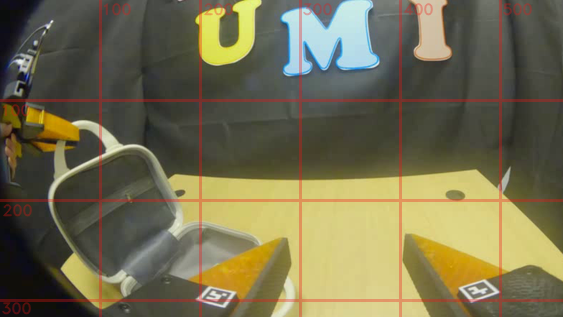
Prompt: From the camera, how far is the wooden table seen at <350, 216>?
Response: 513 mm

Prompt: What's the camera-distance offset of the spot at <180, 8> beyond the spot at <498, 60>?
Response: 402 mm

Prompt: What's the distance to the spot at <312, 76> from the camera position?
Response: 757 mm

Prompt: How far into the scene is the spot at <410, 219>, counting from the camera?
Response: 450 mm

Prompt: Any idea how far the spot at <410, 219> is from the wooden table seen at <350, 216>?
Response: 141 mm

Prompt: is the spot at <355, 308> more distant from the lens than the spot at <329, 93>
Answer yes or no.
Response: no

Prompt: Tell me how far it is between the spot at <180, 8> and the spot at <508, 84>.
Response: 1544 mm

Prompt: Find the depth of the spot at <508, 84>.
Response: 477 mm

